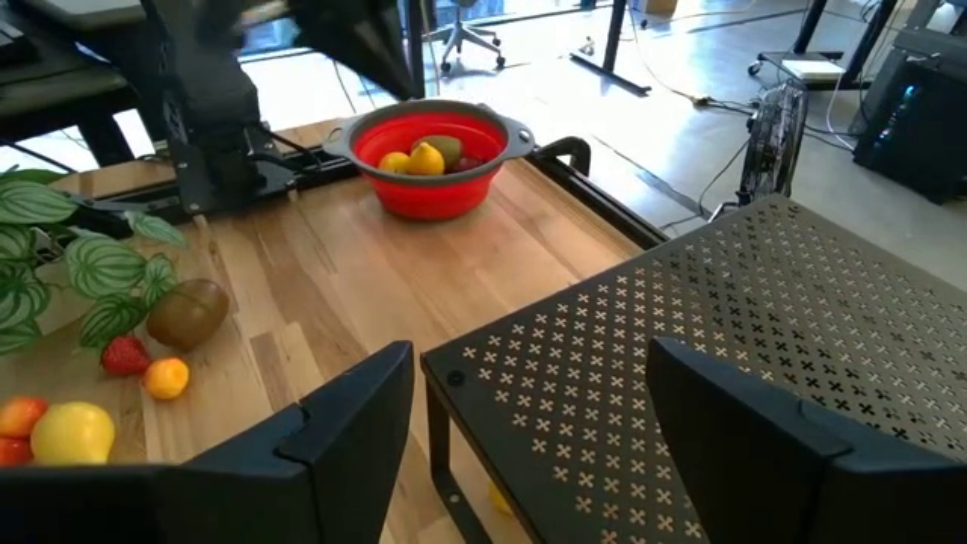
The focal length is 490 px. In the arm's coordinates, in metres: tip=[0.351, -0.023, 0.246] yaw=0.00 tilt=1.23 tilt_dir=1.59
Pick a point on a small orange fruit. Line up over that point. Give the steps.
Small orange fruit: at (166, 375)
Where the gripper would land: below the picture
Gap right in the picture ≈ -0.280 m
Gap up in the picture ≈ 0.170 m
Picture right, in the arm's axes = (cos(yaw), sin(yaw)) = (cos(0.00), sin(0.00)) = (1.000, 0.000)
Picture up, in the arm's axes = (-sin(yaw), cos(yaw)) = (0.000, 1.000)
Move = gap right × picture right + gap up × picture up = -0.280 × (1.000, 0.000) + 0.170 × (0.000, 1.000) = (-0.280, 0.170) m
New position = tip + move = (0.351, -0.023) + (-0.280, 0.170) = (0.071, 0.147) m
Distance to move = √((-0.280)² + 0.170²) = 0.328 m
Lined up to begin with (within 0.02 m)? 0.328 ≥ 0.02, so no
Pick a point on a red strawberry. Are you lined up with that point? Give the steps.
Red strawberry: at (126, 360)
Where the gripper would land: below the picture
Gap right in the picture ≈ -0.325 m
Gap up in the picture ≈ 0.187 m
Picture right, in the arm's axes = (cos(yaw), sin(yaw)) = (cos(0.00), sin(0.00)) = (1.000, 0.000)
Picture up, in the arm's axes = (-sin(yaw), cos(yaw)) = (0.000, 1.000)
Move = gap right × picture right + gap up × picture up = -0.325 × (1.000, 0.000) + 0.187 × (0.000, 1.000) = (-0.325, 0.187) m
New position = tip + move = (0.351, -0.023) + (-0.325, 0.187) = (0.026, 0.164) m
Distance to move = √((-0.325)² + 0.187²) = 0.375 m
Lined up (within 0.02 m)? 0.375 ≥ 0.02, so no
